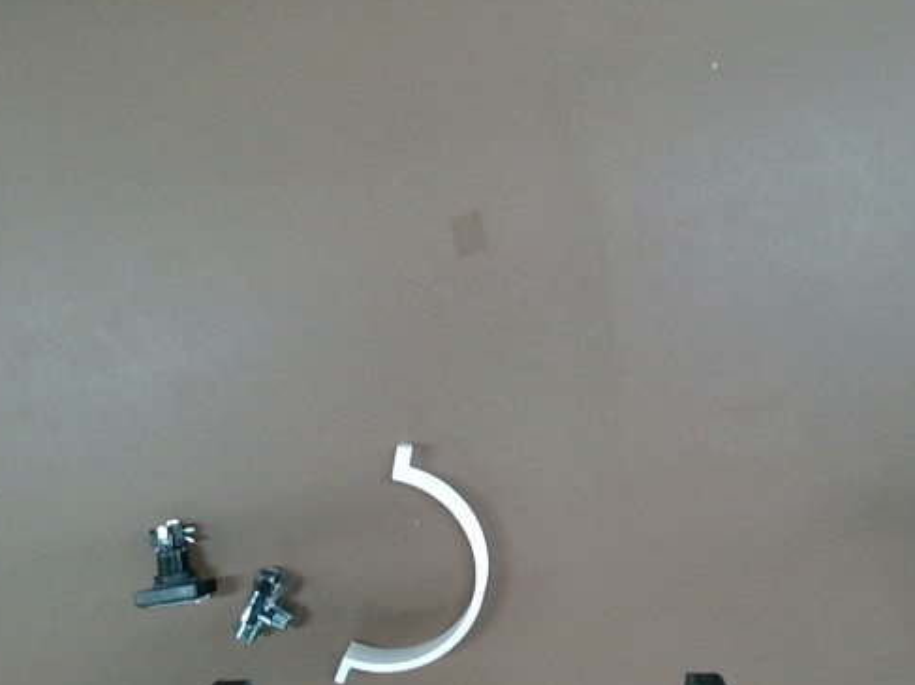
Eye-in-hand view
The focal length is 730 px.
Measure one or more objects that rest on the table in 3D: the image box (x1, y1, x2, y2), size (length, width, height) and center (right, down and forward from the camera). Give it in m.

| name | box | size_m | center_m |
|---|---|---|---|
| black metal connector | [135, 520, 216, 608] | [0.065, 0.058, 0.018] | [-0.220, 0.173, 0.575] |
| white curved plastic part | [334, 443, 490, 683] | [0.188, 0.094, 0.018] | [-0.026, 0.181, 0.551] |

